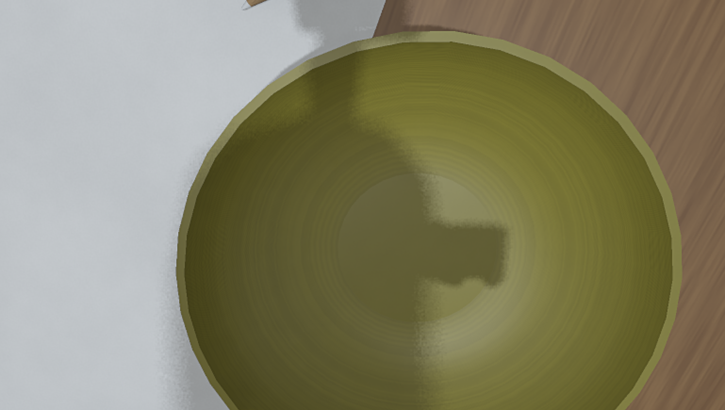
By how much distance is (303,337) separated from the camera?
0.20 m

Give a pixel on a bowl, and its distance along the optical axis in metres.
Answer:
(429,244), 0.200 metres

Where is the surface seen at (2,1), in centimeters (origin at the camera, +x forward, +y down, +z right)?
(19.0, -8.2, -14.6)

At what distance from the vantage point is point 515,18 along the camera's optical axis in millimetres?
178

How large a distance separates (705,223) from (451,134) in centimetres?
11.8

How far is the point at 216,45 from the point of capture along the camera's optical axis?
0.19 meters

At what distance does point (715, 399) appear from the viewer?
0.21 m

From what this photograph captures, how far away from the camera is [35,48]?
0.19 meters

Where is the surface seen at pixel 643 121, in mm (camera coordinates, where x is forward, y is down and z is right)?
(185, -34, 115)

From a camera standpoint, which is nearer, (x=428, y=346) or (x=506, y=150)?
(x=506, y=150)

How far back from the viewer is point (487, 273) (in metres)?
0.20

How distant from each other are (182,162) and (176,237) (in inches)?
1.37

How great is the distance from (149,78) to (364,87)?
0.310 feet

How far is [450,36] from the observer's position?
5.36 inches

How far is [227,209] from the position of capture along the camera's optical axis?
17.4 centimetres

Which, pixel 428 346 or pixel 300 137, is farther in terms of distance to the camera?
pixel 428 346

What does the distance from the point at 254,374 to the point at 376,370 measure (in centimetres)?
5.5
